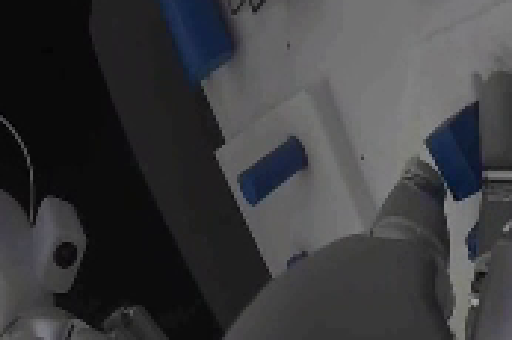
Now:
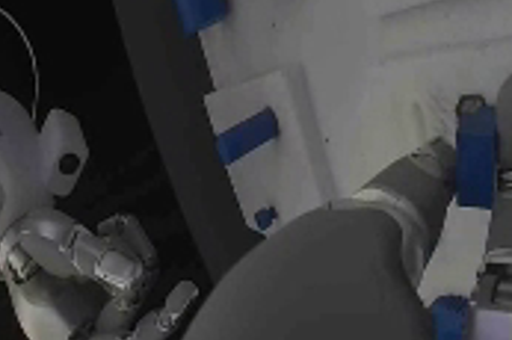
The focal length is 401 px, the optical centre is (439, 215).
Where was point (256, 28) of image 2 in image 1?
[268, 56]
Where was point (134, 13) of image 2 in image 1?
[132, 90]
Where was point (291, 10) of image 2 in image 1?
[308, 20]
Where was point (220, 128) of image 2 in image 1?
[236, 174]
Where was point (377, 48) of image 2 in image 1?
[417, 29]
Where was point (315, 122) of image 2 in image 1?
[347, 140]
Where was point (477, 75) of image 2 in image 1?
out of view
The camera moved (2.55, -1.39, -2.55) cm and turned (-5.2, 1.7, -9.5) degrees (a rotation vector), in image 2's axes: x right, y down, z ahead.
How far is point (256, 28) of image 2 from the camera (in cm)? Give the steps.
Same point in image 1: (268, 56)
Lens distortion: too large to triangulate
Depth by eye ~ 22.6 cm
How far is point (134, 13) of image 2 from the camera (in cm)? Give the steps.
Same point in image 1: (132, 90)
Lens distortion: too large to triangulate
Depth by eye ~ 39.2 cm
